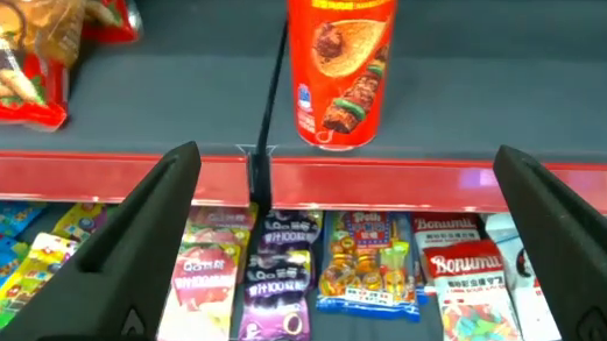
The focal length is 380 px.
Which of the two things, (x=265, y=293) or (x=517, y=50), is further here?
(x=265, y=293)

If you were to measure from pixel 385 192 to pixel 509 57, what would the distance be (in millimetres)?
212

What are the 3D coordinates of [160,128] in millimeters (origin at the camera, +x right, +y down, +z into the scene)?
(-112, -33, 306)

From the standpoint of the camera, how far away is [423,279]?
0.63 metres

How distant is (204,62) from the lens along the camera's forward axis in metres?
0.38

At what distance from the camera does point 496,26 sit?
1.364 feet

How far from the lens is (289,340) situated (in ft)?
1.86

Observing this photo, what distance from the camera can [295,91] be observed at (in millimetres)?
265

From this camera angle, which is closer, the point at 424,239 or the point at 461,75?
the point at 461,75

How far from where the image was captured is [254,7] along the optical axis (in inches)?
18.19

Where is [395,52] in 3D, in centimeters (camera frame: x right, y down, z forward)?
(9.2, -11.6, 37.5)

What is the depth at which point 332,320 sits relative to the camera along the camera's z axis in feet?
1.92

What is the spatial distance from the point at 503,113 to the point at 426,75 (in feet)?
0.25

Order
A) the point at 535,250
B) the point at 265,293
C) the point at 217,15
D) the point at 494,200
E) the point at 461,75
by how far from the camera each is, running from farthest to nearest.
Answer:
the point at 265,293 > the point at 217,15 > the point at 461,75 > the point at 494,200 > the point at 535,250

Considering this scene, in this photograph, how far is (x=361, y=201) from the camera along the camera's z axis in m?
0.28

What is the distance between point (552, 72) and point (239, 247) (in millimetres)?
509

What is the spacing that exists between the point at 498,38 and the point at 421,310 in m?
0.41

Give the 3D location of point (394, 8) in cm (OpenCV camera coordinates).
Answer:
(5.4, -9.5, 22.3)

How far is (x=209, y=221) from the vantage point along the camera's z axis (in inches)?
27.53

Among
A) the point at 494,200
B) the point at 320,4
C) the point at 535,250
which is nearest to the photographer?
the point at 535,250

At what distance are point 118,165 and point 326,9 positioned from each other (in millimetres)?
192

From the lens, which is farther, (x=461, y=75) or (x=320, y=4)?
(x=461, y=75)

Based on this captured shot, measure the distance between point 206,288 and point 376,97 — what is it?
1.536 ft
